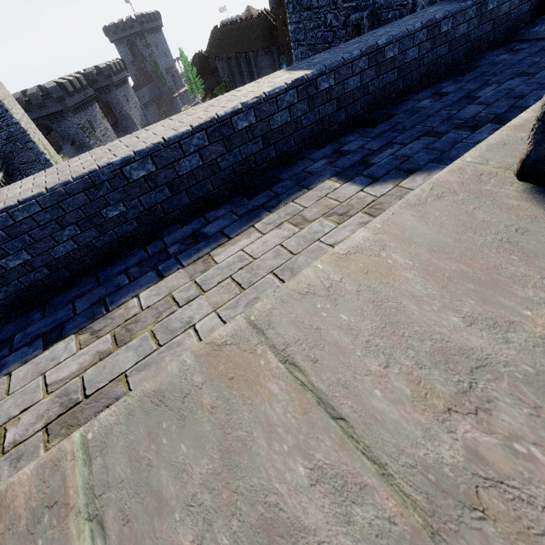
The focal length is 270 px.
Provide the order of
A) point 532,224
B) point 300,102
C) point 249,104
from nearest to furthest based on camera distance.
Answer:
point 532,224 < point 249,104 < point 300,102

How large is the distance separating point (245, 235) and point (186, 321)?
1265mm

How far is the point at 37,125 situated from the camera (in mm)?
40438

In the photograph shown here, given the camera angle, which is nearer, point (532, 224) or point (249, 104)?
point (532, 224)

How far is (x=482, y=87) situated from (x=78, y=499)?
22.6 feet

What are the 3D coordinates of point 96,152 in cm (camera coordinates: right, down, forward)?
(-225, -153, 349)

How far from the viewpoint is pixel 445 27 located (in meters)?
5.01

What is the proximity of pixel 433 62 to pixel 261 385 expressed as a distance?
7004 mm

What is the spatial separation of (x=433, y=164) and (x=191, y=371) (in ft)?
12.1

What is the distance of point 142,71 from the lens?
74.2 m

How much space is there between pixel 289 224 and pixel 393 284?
2328 mm

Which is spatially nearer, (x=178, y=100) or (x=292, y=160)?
(x=292, y=160)

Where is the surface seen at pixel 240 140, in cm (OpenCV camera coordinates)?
(-45, -185, 380)

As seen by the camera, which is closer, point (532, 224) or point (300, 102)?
point (532, 224)

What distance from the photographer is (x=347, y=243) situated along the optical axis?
1149 millimetres

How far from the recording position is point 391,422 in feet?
2.17

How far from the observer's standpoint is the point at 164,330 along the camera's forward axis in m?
2.46

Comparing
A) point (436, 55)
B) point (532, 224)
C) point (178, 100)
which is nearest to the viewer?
point (532, 224)

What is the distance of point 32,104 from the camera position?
37.8m

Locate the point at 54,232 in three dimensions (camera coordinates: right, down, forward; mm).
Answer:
(-2459, -448, 3080)

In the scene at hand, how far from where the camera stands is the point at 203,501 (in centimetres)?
64

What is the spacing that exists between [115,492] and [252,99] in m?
4.14

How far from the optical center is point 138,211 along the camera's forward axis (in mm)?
3479
